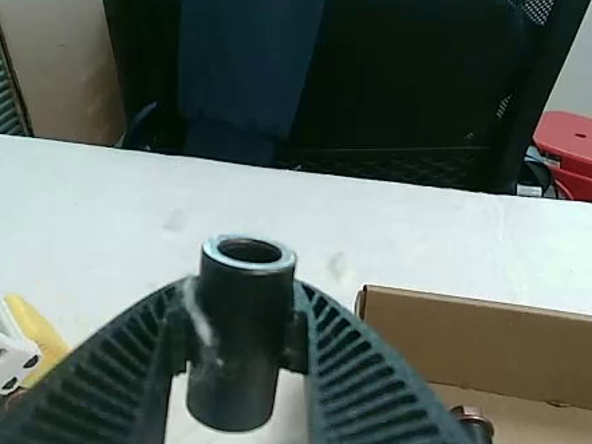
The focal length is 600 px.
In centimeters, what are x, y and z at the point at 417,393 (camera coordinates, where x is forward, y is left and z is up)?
(9.9, -1.9, -2.7)

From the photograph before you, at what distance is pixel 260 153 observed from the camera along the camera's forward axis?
546 mm

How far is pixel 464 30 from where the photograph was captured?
613mm

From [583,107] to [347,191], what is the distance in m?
1.99

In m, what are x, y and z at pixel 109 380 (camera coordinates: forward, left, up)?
(0.102, 0.032, -0.027)

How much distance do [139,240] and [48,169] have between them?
13.6 centimetres

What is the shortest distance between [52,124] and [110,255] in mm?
1145

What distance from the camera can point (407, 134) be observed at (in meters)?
0.73

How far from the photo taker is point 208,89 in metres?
0.53

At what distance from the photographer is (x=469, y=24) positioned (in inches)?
23.97

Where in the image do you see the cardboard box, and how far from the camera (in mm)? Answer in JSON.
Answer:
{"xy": [517, 345], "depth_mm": 289}

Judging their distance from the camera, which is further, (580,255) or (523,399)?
(580,255)

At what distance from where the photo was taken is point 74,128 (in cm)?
150.9

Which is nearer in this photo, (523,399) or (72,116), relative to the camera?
(523,399)

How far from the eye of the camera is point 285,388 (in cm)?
29.9

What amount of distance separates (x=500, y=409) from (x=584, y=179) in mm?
1302

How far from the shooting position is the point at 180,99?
21.34 inches

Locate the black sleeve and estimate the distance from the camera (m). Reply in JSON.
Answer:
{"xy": [243, 340], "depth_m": 0.125}
